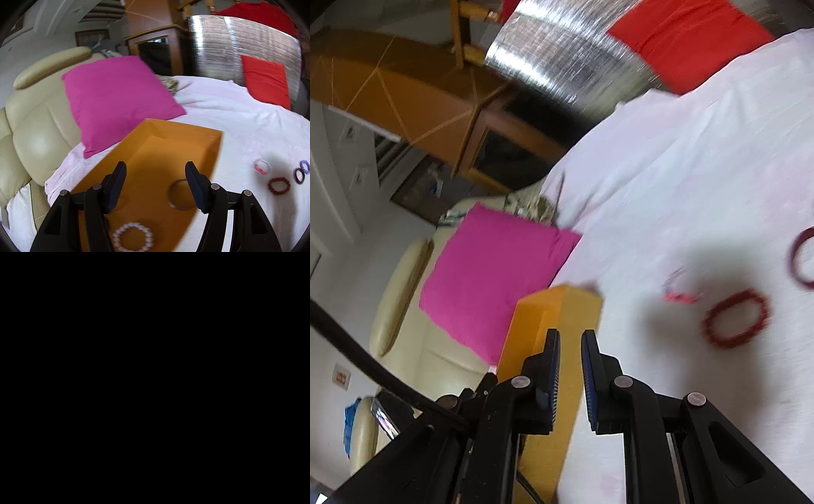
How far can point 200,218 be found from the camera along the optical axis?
14.8cm

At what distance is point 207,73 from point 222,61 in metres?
0.175

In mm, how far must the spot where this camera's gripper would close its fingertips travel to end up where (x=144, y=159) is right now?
154

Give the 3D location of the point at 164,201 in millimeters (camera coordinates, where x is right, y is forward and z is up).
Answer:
(17, 185, -120)

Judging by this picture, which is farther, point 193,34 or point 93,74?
point 193,34

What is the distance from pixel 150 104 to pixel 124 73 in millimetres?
158

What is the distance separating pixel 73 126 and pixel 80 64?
0.414 metres

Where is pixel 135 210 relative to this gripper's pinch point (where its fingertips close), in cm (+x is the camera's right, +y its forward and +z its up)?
(-3.4, 4.8, -10.2)

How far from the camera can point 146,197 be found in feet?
0.650

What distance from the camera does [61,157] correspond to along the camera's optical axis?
31.6cm

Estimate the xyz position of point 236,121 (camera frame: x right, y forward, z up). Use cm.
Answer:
(28.8, 34.6, 4.2)

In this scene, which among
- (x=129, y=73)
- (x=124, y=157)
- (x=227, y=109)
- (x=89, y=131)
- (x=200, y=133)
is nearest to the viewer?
(x=200, y=133)

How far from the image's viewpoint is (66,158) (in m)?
0.319

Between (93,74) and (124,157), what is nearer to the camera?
(124,157)

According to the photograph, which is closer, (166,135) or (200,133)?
(200,133)

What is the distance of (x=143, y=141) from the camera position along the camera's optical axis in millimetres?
325

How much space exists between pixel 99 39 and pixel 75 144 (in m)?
4.312

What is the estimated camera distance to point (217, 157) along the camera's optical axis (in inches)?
6.79

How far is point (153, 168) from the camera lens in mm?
252

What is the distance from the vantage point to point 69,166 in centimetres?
30.3

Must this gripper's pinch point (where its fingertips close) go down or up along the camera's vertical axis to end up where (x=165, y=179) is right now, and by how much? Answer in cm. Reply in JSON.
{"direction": "down", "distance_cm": 5.7}

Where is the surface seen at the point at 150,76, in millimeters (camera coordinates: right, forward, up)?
(-18, 432, 223)

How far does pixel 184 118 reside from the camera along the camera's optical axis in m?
0.419

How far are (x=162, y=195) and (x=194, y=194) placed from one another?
132 millimetres

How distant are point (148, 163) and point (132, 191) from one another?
0.077 m

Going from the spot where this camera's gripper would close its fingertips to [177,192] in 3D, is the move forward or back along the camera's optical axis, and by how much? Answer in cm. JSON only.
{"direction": "forward", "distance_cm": 6.5}

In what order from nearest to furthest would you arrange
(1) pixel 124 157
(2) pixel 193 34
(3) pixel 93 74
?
1. (1) pixel 124 157
2. (3) pixel 93 74
3. (2) pixel 193 34
